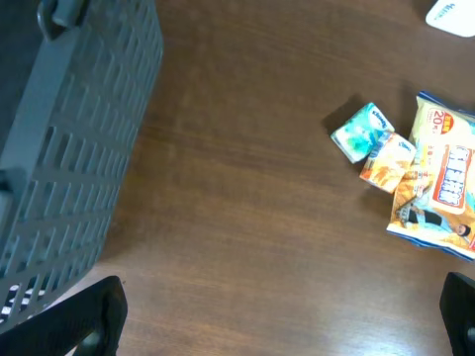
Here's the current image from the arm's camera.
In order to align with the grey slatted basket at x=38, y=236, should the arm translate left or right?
Left for the grey slatted basket.
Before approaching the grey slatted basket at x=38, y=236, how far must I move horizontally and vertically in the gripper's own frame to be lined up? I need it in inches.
Move 6.9 inches to the left and 2.5 inches down.
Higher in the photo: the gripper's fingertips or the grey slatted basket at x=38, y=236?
The grey slatted basket at x=38, y=236 is higher in the photo.
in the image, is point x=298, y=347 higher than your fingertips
No.
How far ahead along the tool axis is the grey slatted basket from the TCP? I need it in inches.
Still 4.4 inches.
